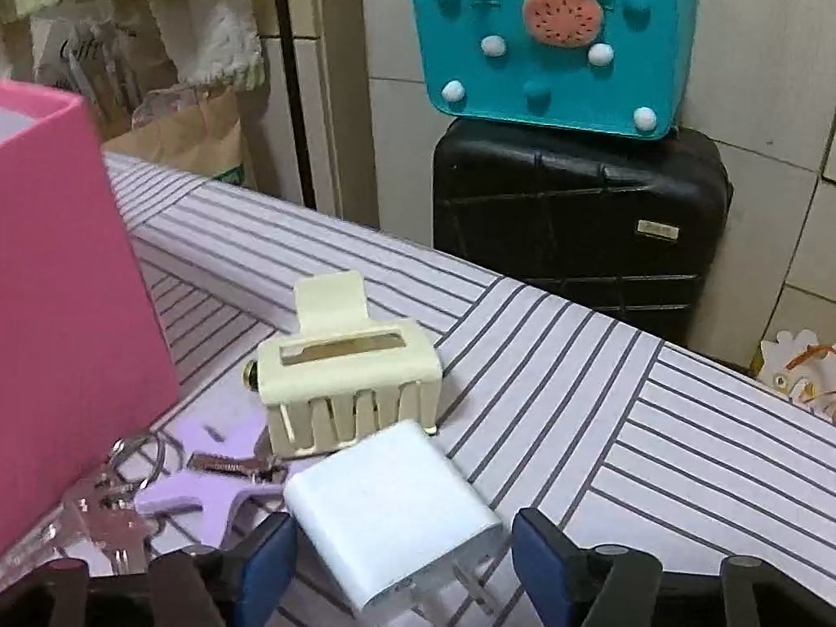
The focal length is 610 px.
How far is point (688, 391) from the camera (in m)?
0.204
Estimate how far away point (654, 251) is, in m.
0.659
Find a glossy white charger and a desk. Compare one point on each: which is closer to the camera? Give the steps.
Glossy white charger: at (390, 518), depth ≈ 15.1 cm
Desk: at (615, 411), depth ≈ 20.0 cm
Depths: 15.1 < 20.0
Answer: glossy white charger
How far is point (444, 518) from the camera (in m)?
0.151
